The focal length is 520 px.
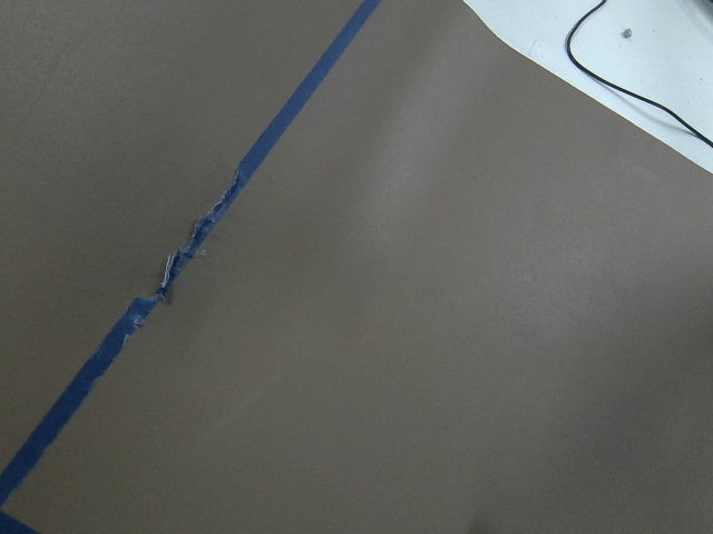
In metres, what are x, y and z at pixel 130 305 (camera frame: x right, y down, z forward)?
(-0.114, 0.018, 0.262)

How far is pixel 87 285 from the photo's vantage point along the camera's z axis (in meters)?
0.260

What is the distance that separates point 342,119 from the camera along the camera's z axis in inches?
12.80

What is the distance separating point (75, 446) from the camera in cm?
23.7

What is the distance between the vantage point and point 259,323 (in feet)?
0.898

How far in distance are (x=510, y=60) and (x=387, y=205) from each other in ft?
0.514

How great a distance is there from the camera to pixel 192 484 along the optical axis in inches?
9.56

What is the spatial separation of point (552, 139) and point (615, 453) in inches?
8.11

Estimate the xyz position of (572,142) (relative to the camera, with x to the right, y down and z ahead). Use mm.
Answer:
(150, -89, 362)

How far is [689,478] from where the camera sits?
0.302 meters

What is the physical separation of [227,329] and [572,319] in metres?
0.205

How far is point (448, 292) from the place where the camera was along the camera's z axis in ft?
0.999

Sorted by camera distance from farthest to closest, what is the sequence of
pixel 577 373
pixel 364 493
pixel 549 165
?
pixel 549 165 > pixel 577 373 > pixel 364 493

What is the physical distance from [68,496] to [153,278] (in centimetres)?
10.7

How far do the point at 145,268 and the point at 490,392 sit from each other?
0.199 metres

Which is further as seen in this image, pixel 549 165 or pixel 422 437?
pixel 549 165

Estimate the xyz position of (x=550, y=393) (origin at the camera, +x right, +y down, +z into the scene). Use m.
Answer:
(0.112, 0.071, 0.299)

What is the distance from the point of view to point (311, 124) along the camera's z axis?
319 millimetres

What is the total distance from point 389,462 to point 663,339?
0.196m

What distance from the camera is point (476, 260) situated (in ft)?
1.035

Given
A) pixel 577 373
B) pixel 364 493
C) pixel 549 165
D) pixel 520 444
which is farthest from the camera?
pixel 549 165

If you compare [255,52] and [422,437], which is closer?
[422,437]

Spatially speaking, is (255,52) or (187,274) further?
(255,52)
